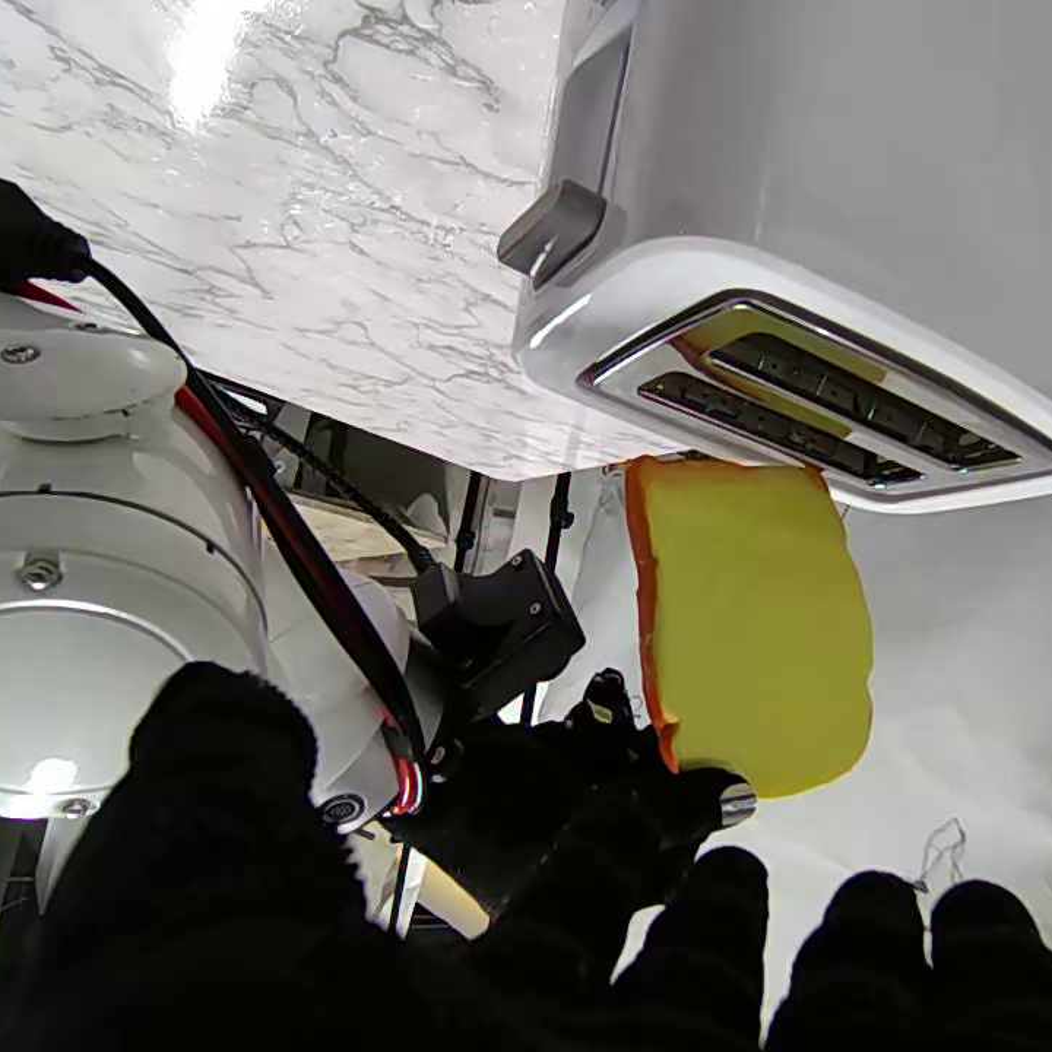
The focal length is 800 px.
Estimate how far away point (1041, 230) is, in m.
0.256
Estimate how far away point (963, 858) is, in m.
0.819
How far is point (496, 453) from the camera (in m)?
0.997
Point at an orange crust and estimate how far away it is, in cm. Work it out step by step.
Location: (646, 585)
Opposite edges: (641, 458), (658, 739)
Size in pixels = sqrt((658 - 641)**2 + (739 - 458)**2) = 282 px
Actual size ~ 10.8 cm
Depth = focal length * actual size / size in pixels = 800 * 10.8 / 282 = 30.6 cm
